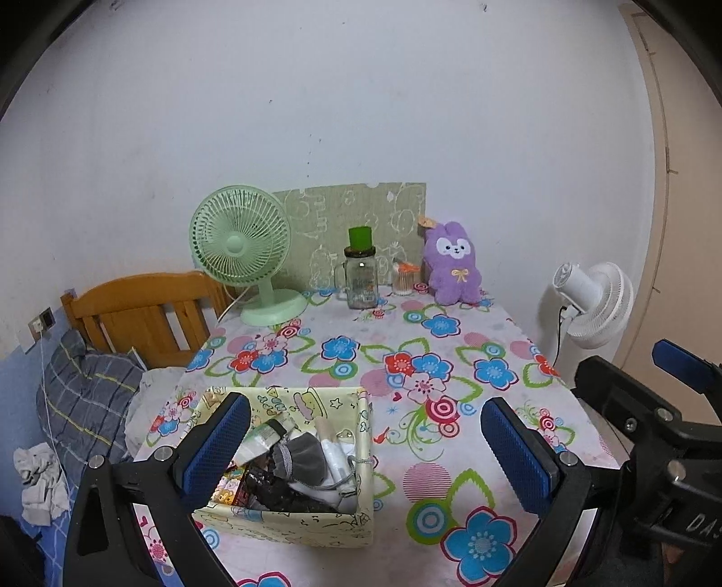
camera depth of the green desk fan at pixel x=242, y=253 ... 49 centimetres
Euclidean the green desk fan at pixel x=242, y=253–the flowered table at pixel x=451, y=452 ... 49 centimetres
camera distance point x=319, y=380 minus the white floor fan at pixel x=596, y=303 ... -16 centimetres
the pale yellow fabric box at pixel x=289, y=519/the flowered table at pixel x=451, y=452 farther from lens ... The flowered table
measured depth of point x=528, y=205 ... 68 centimetres
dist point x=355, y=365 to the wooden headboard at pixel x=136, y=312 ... 84 centimetres
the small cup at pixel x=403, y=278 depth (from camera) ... 69 centimetres
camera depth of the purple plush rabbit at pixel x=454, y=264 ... 64 centimetres
